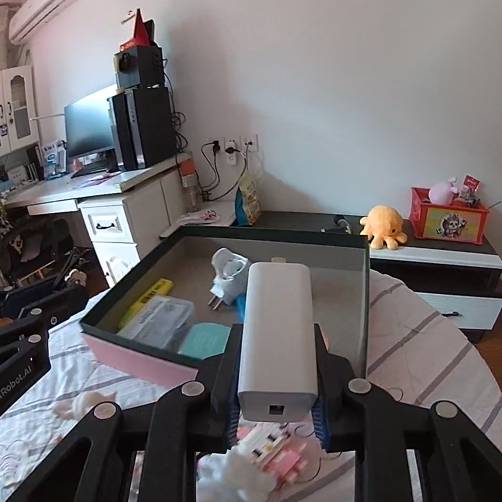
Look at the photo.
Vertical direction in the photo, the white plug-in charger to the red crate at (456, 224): up.
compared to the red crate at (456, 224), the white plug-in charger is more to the left in this shot.
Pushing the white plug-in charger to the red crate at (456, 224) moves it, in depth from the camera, farther
